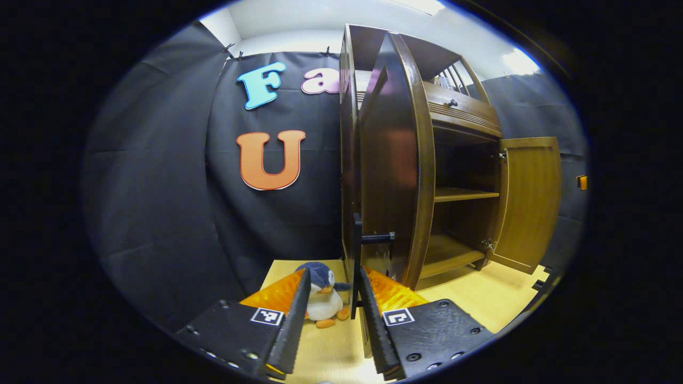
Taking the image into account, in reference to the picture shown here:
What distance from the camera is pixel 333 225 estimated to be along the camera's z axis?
0.784 m

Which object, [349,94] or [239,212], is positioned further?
[239,212]

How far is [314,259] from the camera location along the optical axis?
0.787 m

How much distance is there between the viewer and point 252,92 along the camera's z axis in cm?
61.6

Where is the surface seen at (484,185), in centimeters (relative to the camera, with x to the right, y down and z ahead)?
(55.8, -3.5, 48.0)

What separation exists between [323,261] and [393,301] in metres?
0.686

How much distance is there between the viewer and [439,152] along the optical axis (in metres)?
0.705

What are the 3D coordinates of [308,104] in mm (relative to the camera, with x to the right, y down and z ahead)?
(-145, -482, 698)

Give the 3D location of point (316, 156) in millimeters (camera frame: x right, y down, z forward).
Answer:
(-103, -190, 733)

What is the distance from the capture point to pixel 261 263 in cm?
73.1

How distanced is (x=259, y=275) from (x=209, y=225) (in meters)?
0.409

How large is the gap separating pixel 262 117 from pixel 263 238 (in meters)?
0.634

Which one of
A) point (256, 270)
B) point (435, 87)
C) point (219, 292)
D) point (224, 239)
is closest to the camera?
point (435, 87)

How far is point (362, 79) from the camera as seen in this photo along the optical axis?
1.042 ft

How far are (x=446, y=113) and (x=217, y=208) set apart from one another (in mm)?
932

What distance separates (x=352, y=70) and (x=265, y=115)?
0.512 meters

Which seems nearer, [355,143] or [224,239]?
[355,143]

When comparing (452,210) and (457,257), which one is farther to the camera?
(452,210)

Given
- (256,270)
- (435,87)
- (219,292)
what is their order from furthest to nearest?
(256,270) > (219,292) > (435,87)

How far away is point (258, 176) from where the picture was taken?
2.217 feet

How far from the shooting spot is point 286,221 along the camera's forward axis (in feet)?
2.404

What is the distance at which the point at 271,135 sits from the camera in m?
0.678

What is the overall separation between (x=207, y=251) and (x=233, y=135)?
572mm
